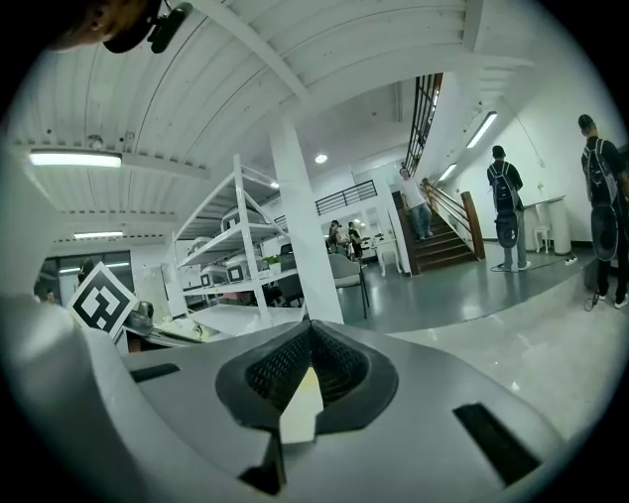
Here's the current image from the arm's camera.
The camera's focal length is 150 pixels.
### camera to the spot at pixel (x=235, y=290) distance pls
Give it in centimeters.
104.4 centimeters

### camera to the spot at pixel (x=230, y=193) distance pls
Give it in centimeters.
120.9 centimeters

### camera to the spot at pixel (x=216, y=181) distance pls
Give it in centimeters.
206.8 centimeters

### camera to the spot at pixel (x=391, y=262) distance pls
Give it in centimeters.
394.9 centimeters

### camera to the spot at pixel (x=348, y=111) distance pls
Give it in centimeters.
373.0 centimeters

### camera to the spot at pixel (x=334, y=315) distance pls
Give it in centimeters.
131.6 centimeters

